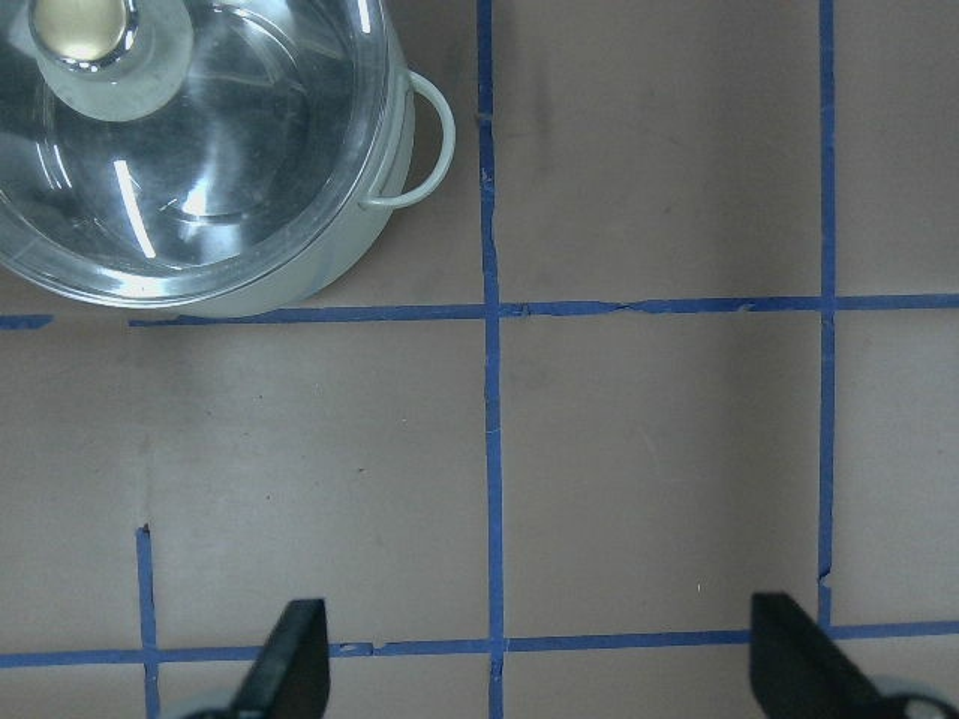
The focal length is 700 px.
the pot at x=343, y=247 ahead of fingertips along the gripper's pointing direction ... 9.4 inches.
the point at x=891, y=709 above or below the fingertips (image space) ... Below.
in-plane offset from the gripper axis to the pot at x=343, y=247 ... Left by 3.6 inches, then up by 3.8 inches.
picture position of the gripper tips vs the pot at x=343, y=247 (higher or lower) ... Lower.
